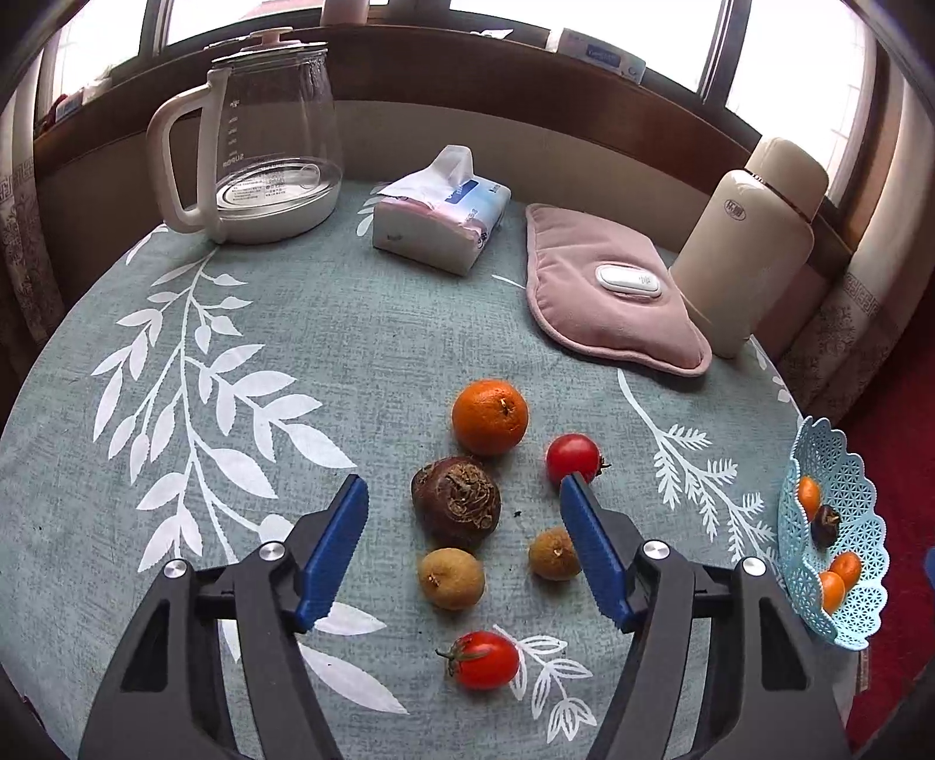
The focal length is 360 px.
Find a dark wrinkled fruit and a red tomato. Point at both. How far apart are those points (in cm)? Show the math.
Dark wrinkled fruit: pixel (456, 500), depth ≈ 15.1 cm
Red tomato: pixel (482, 660), depth ≈ 10.6 cm
Gap across the image ≈ 5.5 cm
Depth gap = 15.1 − 10.6 = 4.5 cm
Straight-line distance = √(gap across the image² + depth gap²) = √(5.5² + 4.5²) = 7.1 cm
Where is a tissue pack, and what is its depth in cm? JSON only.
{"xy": [436, 217], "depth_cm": 26.0}
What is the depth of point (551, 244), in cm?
31.3
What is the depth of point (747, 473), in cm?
21.9
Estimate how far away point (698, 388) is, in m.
0.26
